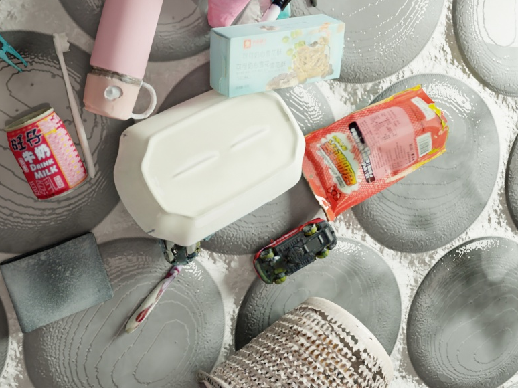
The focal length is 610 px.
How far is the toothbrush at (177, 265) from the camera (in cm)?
81.2
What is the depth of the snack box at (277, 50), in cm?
76.9
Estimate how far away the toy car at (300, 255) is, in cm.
84.6
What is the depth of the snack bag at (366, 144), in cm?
85.3
